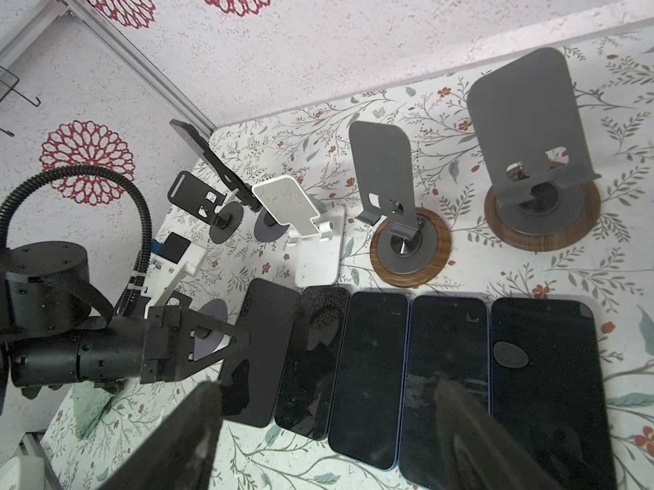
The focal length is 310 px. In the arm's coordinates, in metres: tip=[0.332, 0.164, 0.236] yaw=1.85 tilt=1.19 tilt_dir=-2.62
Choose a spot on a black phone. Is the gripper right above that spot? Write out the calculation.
Black phone: at (321, 310)
Spot straight below the gripper: (474, 443)
Offset right in the image ≈ -0.136 m
Offset up in the image ≈ 0.129 m
Image right, in the arm's axes = (cos(yaw), sin(yaw)) = (cos(1.85), sin(1.85)) = (-0.276, 0.961)
Image up, in the arm's axes = (-sin(yaw), cos(yaw)) = (-0.961, -0.276)
Move = offset right * image right + offset up * image up = -0.136 * (-0.276, 0.961) + 0.129 * (-0.961, -0.276) = (-0.086, -0.166) m
Goal = tip + move = (0.332, 0.164) + (-0.086, -0.166) = (0.246, -0.002) m
Length of the move = sqrt((-0.086)^2 + (-0.166)^2) = 0.187 m
Lined up (within 0.02 m)? 0.187 >= 0.02, so no
